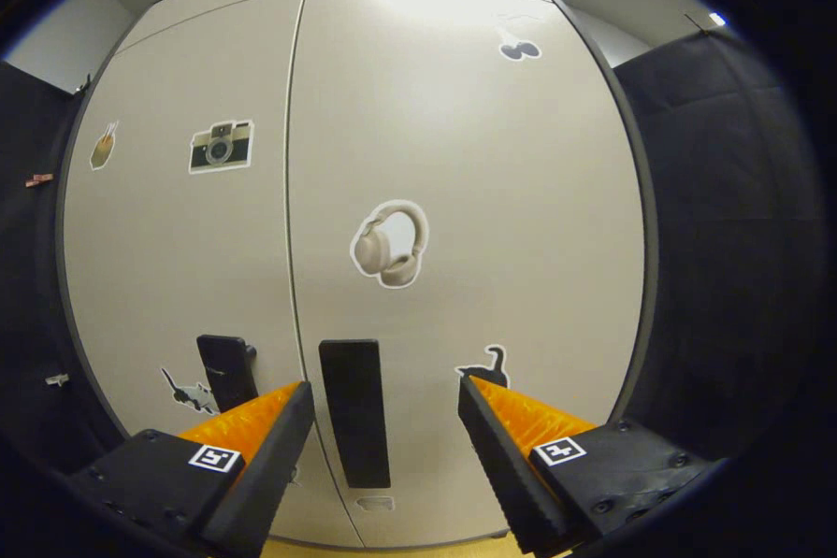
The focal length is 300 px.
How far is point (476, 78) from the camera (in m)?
0.16
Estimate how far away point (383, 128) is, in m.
0.17
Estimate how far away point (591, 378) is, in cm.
16.5
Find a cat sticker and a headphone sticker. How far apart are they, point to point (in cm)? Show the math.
Cat sticker: at (194, 396), depth: about 17.6 cm
Headphone sticker: at (389, 244), depth: about 16.7 cm
Gap across the image: about 20.5 cm
Depth gap = 17.6 - 16.7 = 0.9 cm
Distance = sqrt(gap across the image^2 + depth gap^2) = sqrt(20.5^2 + 0.9^2) = 20.5 cm
